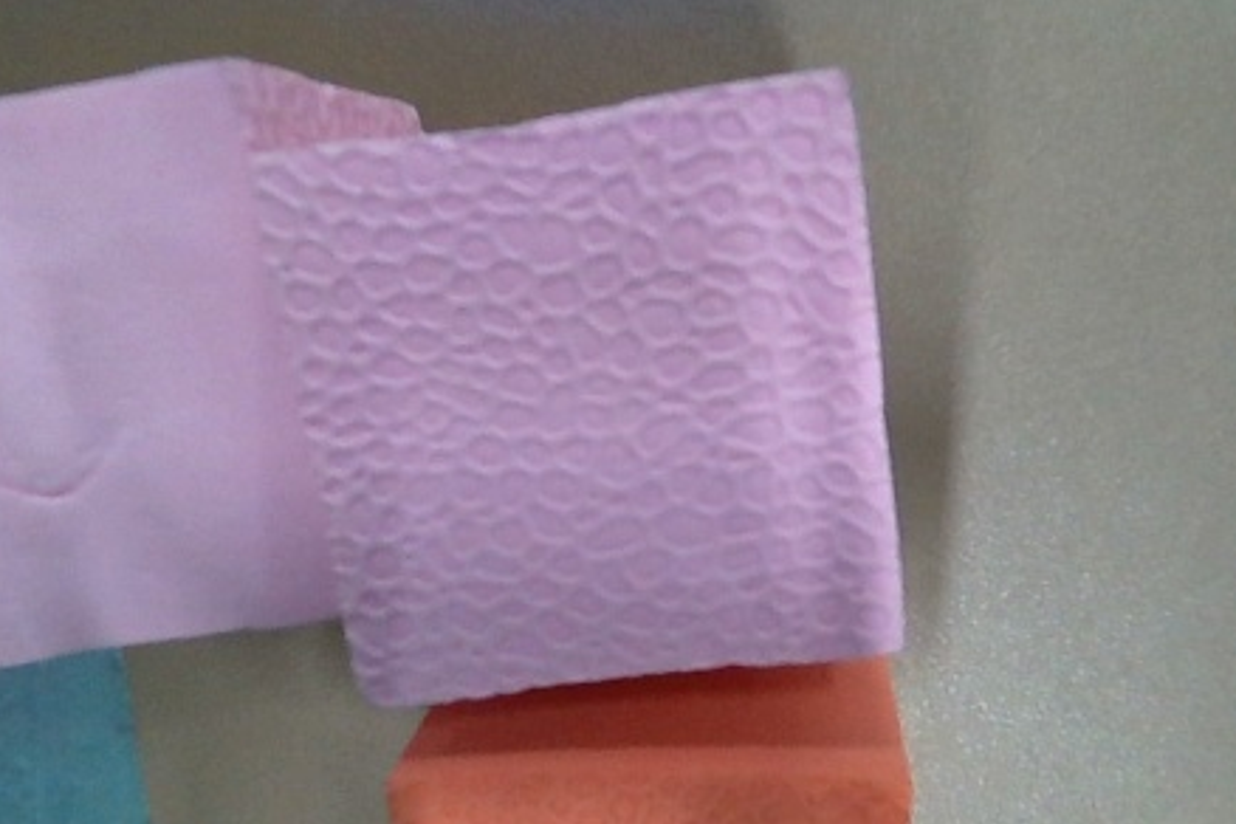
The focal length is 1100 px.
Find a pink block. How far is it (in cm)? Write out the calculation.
Location: (588, 348)
Edges: (312, 434), (877, 359)
Size in the image = √((877 - 312)² + (434 - 359)²) = 570 px
True size ≈ 5.8 cm
Distance = focal length · true size / size in the image = 1100 · 5.8 / 570 = 11.2 cm
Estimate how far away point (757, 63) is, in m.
0.160
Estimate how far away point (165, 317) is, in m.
0.110
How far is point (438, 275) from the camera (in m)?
0.107
